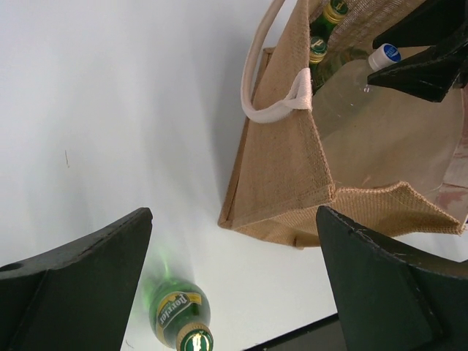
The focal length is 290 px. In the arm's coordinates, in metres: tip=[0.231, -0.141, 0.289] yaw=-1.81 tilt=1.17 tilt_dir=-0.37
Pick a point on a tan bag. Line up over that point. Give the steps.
Tan bag: pixel (361, 171)
Spot straight below the gripper: (177, 239)
Error right in the image ≈ 0.250 m
Error up in the image ≈ 0.094 m
Image right, in the arm's axes = (cos(yaw), sin(yaw)) = (cos(-1.81), sin(-1.81)) = (-0.237, -0.972)
Image up, in the arm's axes = (-sin(yaw), cos(yaw)) = (0.972, -0.237)
Move = error right * image right + error up * image up = 0.250 * (-0.237, -0.972) + 0.094 * (0.972, -0.237) = (0.032, -0.265) m
Goal = tip + move = (0.231, -0.141) + (0.032, -0.265) = (0.263, -0.406) m
Length of the move = sqrt(0.032^2 + (-0.265)^2) = 0.267 m
Lined up before the move (within 0.02 m)? 0.267 >= 0.02, so no
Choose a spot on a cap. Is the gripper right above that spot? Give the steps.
Cap: pixel (194, 336)
Spot straight below the gripper: (177, 239)
Error right in the image ≈ -0.004 m
Error up in the image ≈ -0.082 m
Image right, in the arm's axes = (cos(yaw), sin(yaw)) = (cos(-1.81), sin(-1.81)) = (-0.237, -0.972)
Image up, in the arm's axes = (-sin(yaw), cos(yaw)) = (0.972, -0.237)
Move = error right * image right + error up * image up = -0.004 * (-0.237, -0.972) + (-0.082) * (0.972, -0.237) = (-0.079, 0.023) m
Goal = tip + move = (0.231, -0.141) + (-0.079, 0.023) = (0.152, -0.118) m
Length of the move = sqrt((-0.079)^2 + 0.023^2) = 0.082 m
Lined up (within 0.02 m)? 0.082 >= 0.02, so no
